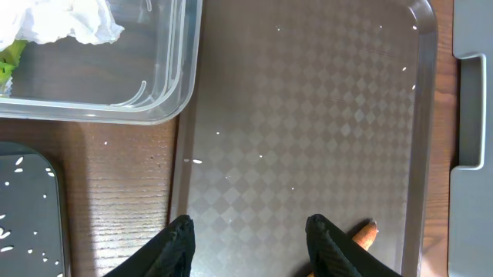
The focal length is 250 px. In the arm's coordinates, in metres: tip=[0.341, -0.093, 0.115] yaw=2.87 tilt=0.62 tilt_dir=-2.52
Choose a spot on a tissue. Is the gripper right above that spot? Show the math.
Tissue: at (40, 21)
Where the gripper would land: (187, 180)
Gap right in the image ~ -0.085 m
Gap up in the image ~ 0.095 m
Image right, in the arm's axes = (cos(yaw), sin(yaw)) = (cos(2.87), sin(2.87)) = (-0.963, 0.268)
Image up, in the arm's axes = (-sin(yaw), cos(yaw)) = (-0.268, -0.963)
Move = gap right * image right + gap up * image up = -0.085 * (-0.963, 0.268) + 0.095 * (-0.268, -0.963) = (0.056, -0.114) m
New position = tip + move = (0.341, -0.093) + (0.056, -0.114) = (0.397, -0.207) m
Length of the move = sqrt(0.056**2 + (-0.114)**2) = 0.127 m
Lined up (within 0.02 m)? 0.127 >= 0.02, so no
